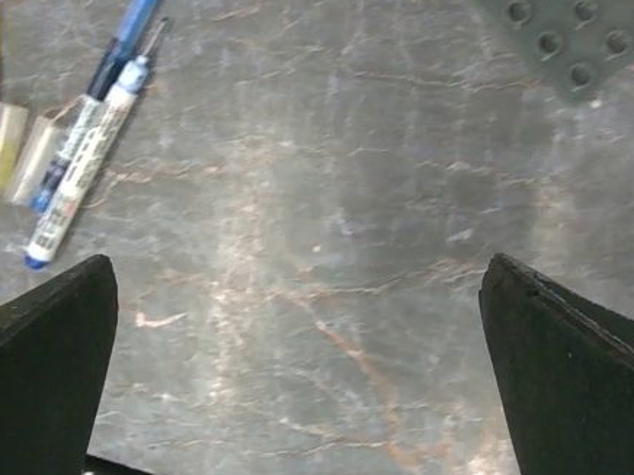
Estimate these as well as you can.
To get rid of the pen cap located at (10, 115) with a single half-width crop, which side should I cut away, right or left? Left.
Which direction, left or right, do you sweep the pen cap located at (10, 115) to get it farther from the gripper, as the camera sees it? Left.
